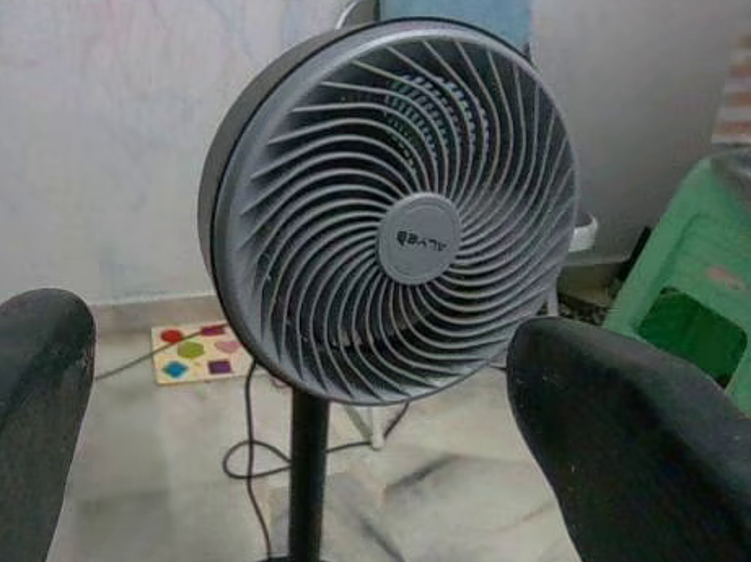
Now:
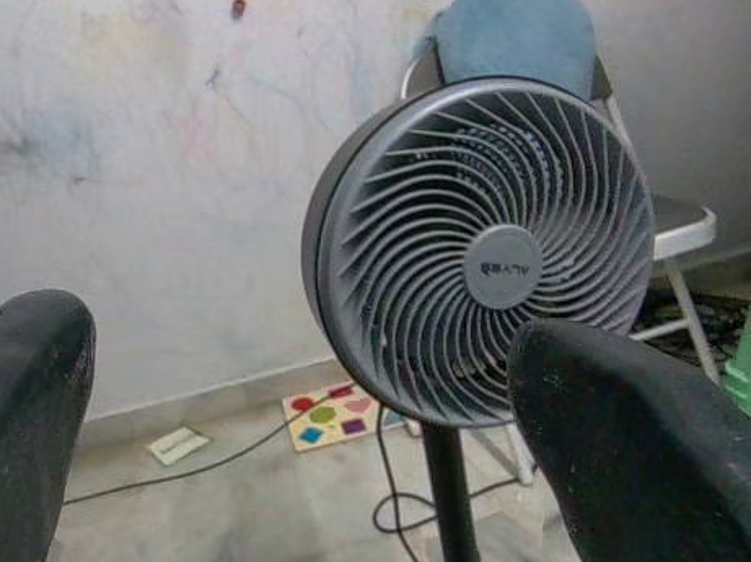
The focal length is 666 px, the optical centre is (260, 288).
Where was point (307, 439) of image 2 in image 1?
[170, 372]
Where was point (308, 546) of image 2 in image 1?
[153, 482]
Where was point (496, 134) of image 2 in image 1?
[443, 88]
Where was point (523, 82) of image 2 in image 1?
[483, 36]
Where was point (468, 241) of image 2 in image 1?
[388, 203]
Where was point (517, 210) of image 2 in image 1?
[445, 179]
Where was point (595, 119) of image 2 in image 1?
[546, 95]
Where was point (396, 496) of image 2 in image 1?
[251, 443]
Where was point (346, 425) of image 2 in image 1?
[212, 365]
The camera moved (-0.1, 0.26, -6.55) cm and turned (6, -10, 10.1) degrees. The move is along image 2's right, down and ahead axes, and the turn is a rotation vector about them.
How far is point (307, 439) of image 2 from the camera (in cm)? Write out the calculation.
Same point in image 1: (170, 372)
Lens distortion: small
With the camera's turn undone = (170, 372) rotated by (-6, 10, -10.1) degrees = (308, 448)
Parallax in y = 448 - 439 = 9 px, too small to triangulate
Depth by eye: about 135.5 cm
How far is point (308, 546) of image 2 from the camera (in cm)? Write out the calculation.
Same point in image 1: (153, 482)
Lens distortion: small
With the camera's turn undone = (153, 482) rotated by (-6, 10, -10.1) degrees = (311, 564)
Parallax in y = 564 - 546 = 18 px
Pixels from centre = 564 - 288 = 276 px
Depth = (focal length * move down - pixels from centre * move ahead) / parallax = (666 * 0.26 - 276 * (-6.55)) / 18 = (173.16 - (-1807.8)) / 18 = 1980.96 / 18 = 110.1 cm
